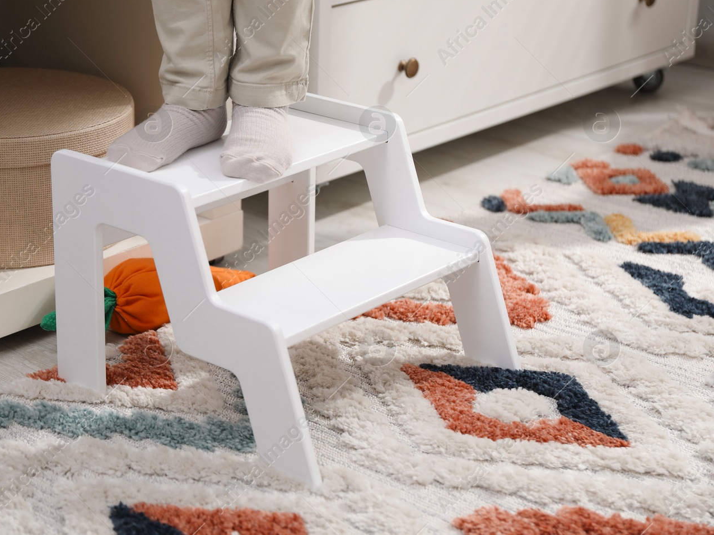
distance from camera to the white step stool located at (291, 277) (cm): 146.9
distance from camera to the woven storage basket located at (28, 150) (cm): 160.8
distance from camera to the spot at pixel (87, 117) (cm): 166.6
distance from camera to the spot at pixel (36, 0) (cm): 191.5
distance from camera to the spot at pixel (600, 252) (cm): 188.2
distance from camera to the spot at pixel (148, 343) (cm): 162.2
